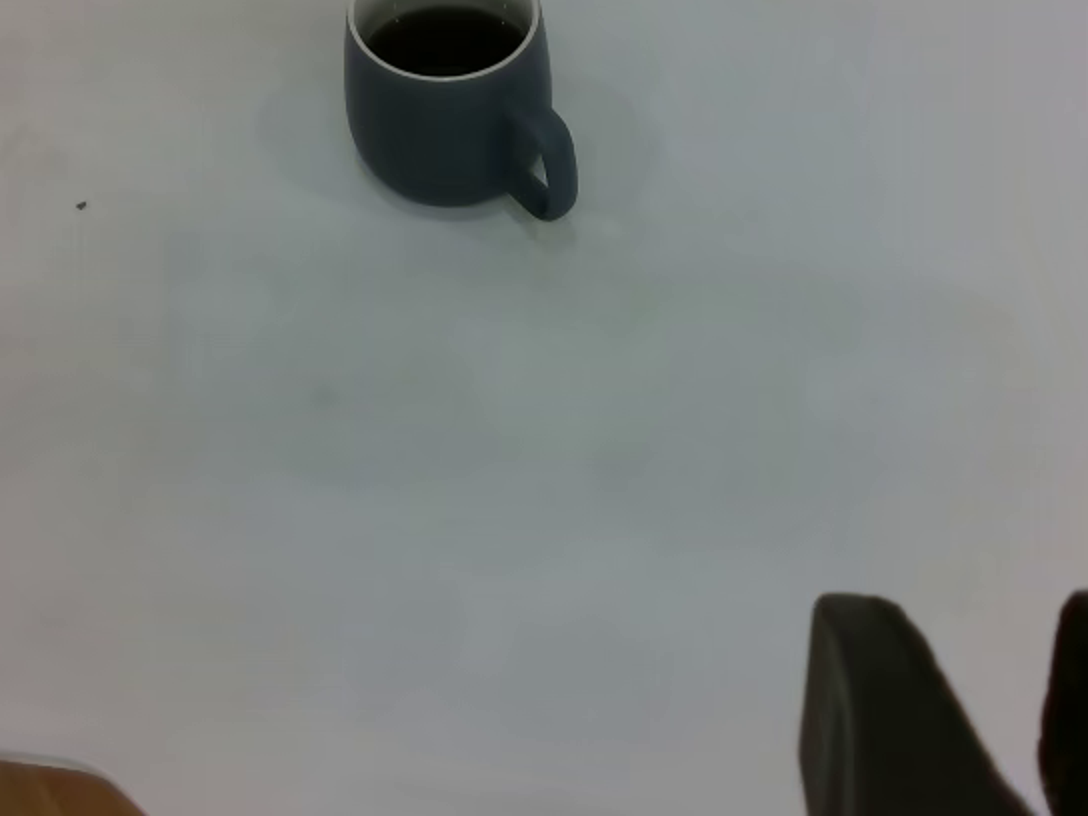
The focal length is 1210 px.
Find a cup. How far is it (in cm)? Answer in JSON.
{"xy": [431, 127], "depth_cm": 51.3}
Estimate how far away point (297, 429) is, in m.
0.515
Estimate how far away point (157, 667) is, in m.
0.464
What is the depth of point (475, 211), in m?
0.574
